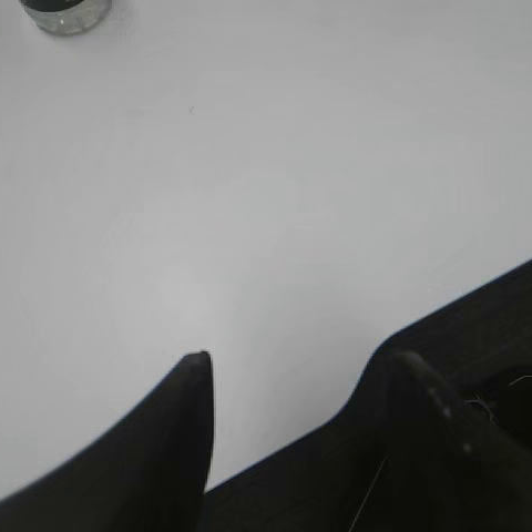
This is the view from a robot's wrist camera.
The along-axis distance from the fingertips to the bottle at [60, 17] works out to 12.0 in.
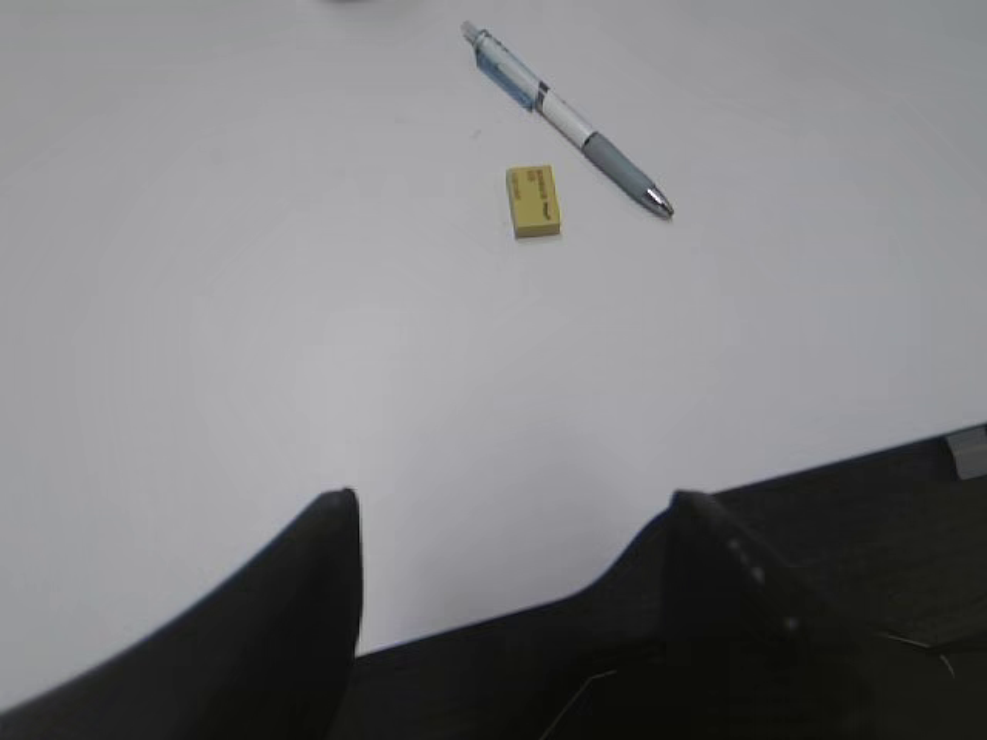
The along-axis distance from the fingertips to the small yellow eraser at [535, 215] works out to 9.7 in.
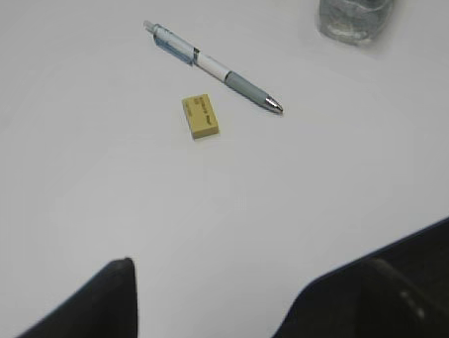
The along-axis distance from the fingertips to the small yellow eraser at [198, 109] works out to 10.6 in.
